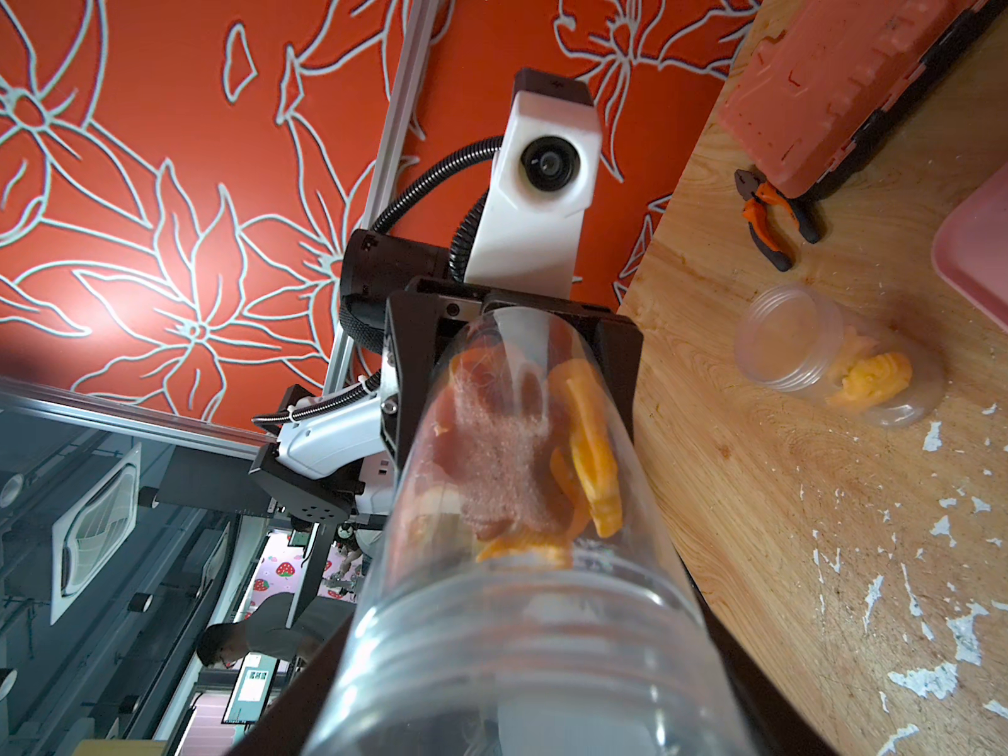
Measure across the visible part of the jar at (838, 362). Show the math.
Physical span: about 14.0 cm
Endpoints: (744, 317), (932, 408)
Span in the image = sqrt((932 - 744)^2 + (408 - 317)^2) = 209 px
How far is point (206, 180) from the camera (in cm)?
58.9
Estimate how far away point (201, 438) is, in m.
0.723
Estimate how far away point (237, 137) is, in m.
0.576
